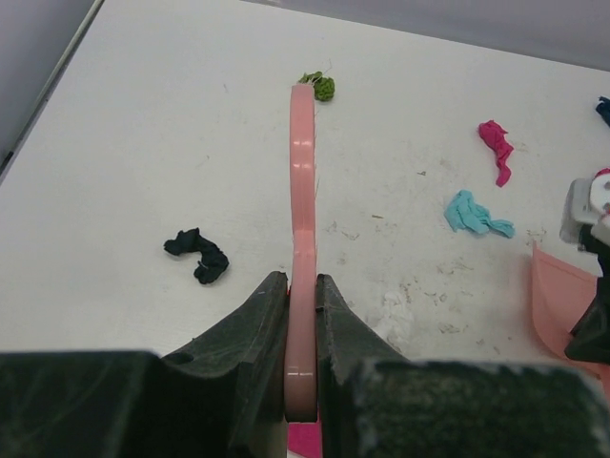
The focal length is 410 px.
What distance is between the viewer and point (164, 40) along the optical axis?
565mm

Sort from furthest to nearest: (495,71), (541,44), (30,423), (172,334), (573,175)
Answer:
1. (541,44)
2. (495,71)
3. (573,175)
4. (172,334)
5. (30,423)

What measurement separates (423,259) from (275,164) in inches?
7.81

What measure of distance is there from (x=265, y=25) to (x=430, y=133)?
29.1 centimetres

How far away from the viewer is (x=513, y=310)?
42.4cm

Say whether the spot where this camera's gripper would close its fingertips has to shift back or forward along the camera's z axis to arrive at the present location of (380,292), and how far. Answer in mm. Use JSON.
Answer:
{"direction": "forward", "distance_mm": 268}

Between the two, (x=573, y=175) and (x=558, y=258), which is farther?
(x=573, y=175)

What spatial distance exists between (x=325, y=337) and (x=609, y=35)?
0.825 m

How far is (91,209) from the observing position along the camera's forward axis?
42.5 cm

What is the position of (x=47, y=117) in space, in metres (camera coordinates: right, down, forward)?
(-0.294, -0.127, 0.477)

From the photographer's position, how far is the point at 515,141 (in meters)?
0.553

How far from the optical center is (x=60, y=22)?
551mm

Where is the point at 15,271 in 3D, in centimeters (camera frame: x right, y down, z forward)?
(-26.7, 3.9, 38.5)

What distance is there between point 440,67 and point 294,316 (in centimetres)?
60.7

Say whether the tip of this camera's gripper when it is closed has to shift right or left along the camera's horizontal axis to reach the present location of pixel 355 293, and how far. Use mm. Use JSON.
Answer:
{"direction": "right", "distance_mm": 51}

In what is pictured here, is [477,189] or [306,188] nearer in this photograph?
[306,188]

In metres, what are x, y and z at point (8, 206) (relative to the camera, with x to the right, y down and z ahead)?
(-0.296, -0.022, 0.416)

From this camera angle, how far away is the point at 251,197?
455mm

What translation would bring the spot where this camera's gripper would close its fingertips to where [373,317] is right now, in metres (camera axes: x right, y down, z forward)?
(0.068, 0.068, 0.252)

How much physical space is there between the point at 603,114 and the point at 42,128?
0.756m

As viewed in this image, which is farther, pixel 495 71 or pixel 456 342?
pixel 495 71

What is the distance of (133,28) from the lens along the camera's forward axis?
570 mm

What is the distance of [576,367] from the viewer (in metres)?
0.401

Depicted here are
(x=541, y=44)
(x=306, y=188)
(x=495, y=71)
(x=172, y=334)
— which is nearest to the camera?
(x=306, y=188)

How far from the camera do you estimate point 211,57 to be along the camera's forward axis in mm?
559

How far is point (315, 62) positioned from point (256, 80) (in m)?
0.093

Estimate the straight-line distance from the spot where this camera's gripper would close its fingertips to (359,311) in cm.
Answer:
26.8
